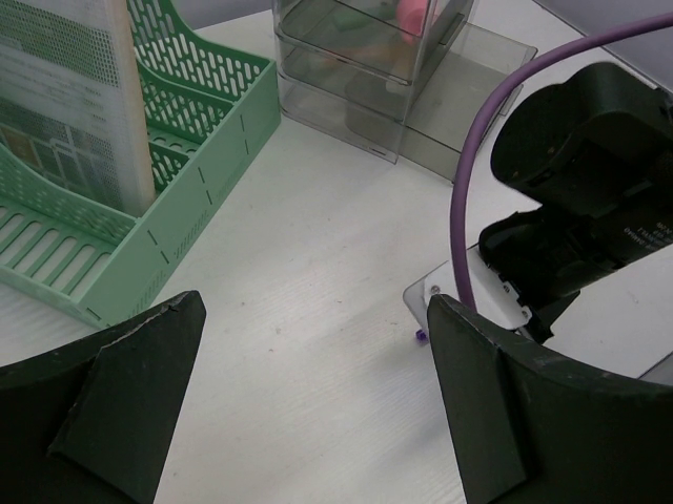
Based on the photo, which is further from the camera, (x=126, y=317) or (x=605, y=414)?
(x=126, y=317)

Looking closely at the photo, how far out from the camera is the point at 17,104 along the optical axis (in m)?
0.348

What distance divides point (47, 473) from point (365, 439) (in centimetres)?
31.0

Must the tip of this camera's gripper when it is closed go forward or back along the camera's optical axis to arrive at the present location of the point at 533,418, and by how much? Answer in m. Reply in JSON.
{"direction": "back", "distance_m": 0.076}

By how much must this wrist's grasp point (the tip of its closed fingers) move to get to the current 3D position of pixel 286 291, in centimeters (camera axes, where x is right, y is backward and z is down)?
(-3.7, -26.4, 1.9)

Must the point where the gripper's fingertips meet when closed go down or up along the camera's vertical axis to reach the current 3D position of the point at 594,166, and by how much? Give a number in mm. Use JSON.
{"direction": "up", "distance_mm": 60}

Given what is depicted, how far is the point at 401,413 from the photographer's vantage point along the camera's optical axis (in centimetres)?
35.8

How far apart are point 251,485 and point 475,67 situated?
60.3 cm

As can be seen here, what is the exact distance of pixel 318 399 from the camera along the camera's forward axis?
1.188ft

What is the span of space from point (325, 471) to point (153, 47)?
0.524 metres

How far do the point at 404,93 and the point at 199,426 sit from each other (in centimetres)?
37.0

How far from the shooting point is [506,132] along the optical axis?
22.9cm

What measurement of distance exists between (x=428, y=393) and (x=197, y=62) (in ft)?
1.521

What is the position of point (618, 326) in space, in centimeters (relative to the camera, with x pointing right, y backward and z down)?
(28.7, -40.4, 6.9)

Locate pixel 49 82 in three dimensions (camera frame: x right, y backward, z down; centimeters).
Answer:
(-21.6, -31.6, -13.4)

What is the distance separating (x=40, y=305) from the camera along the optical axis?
1.300 ft

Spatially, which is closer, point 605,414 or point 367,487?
point 605,414

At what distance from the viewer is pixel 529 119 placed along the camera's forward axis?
216 millimetres

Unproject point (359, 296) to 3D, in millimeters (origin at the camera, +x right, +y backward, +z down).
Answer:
(30, -413, 41)

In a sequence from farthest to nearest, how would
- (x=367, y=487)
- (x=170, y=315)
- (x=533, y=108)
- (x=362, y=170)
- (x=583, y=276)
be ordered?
(x=362, y=170)
(x=367, y=487)
(x=583, y=276)
(x=533, y=108)
(x=170, y=315)

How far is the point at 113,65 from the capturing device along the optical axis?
28.0 cm

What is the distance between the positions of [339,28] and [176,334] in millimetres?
365

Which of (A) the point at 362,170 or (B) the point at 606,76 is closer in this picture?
(B) the point at 606,76

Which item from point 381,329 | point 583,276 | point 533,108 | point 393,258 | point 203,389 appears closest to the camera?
point 533,108

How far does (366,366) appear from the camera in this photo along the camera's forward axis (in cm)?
37.8

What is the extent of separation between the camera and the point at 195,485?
326 millimetres

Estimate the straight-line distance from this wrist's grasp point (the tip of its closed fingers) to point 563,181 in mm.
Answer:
146
